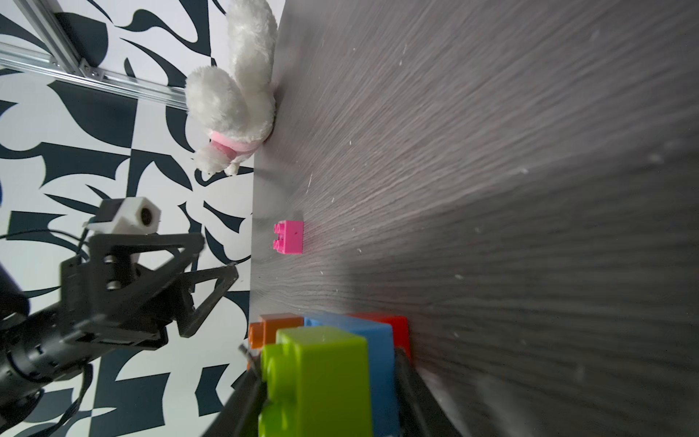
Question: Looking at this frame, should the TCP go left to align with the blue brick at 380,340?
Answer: nope

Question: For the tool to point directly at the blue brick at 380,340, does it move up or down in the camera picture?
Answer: up

